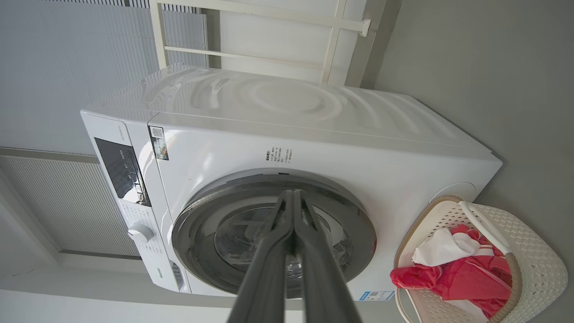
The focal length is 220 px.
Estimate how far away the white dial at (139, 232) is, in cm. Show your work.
True size ≈ 5.4 cm
Opposite edges: (132, 225), (148, 241)
Apparent size = √((148 - 132)² + (241 - 225)²) = 23 px
Depth = focal length · true size / apparent size = 220 · 5.4 / 23 = 51.7 cm
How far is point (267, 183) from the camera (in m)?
0.411
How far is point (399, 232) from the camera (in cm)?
51.1
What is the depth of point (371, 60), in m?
1.113
